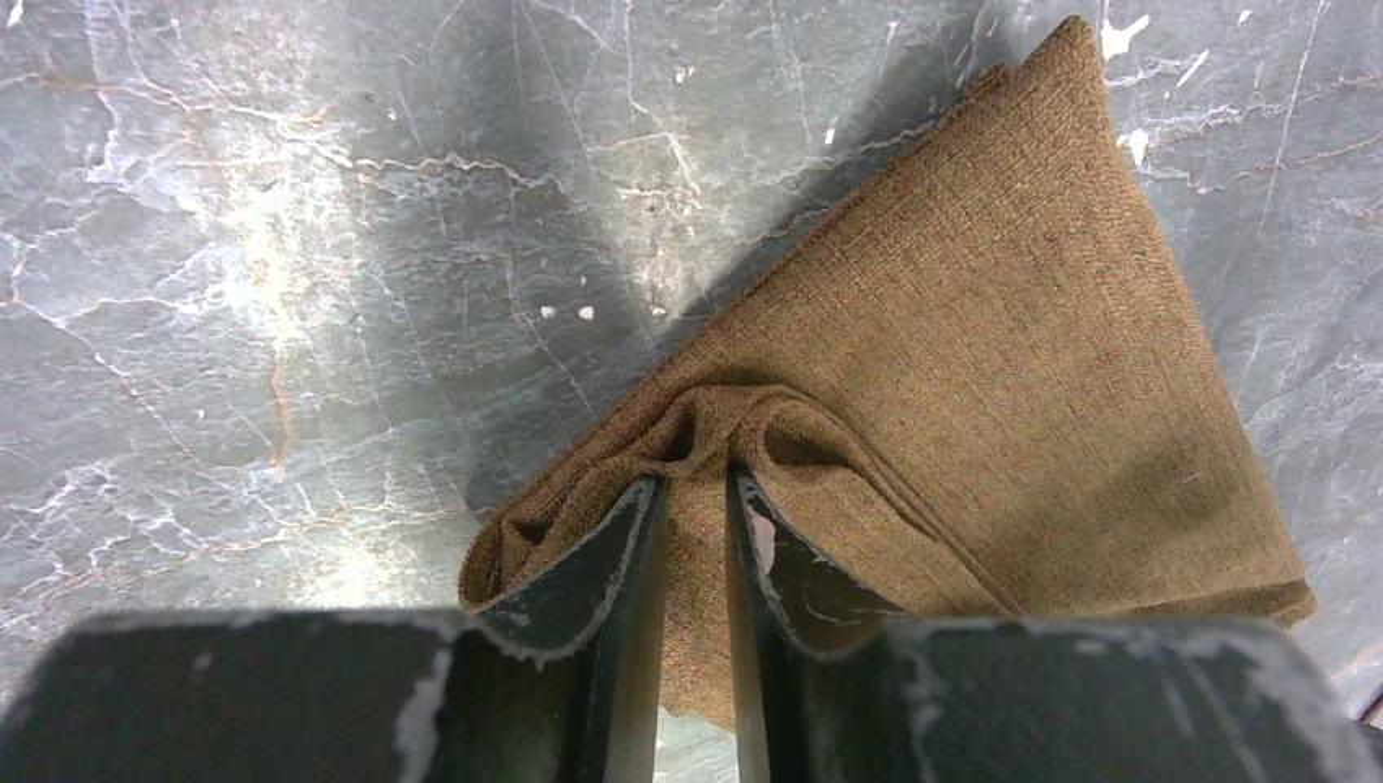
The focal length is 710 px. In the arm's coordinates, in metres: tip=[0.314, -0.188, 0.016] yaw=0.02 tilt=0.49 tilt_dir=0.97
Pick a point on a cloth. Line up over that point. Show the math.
Cloth: pixel (953, 382)
Where the gripper would land: (693, 481)
Gap right in the image ≈ 0.060 m
Gap up in the image ≈ 0.014 m
Image right, in the arm's axes = (cos(yaw), sin(yaw)) = (cos(0.02), sin(0.02)) = (1.000, 0.020)
Image up, in the arm's axes = (-sin(yaw), cos(yaw)) = (-0.020, 1.000)
Move = gap right × image right + gap up × image up = 0.060 × (1.000, 0.020) + 0.014 × (-0.020, 1.000) = (0.060, 0.015) m
Goal = tip + move = (0.314, -0.188) + (0.060, 0.015) = (0.374, -0.173) m
Distance to move = √(0.060² + 0.015²) = 0.062 m
Lined up to begin with (within 0.02 m)? 0.062 ≥ 0.02, so no
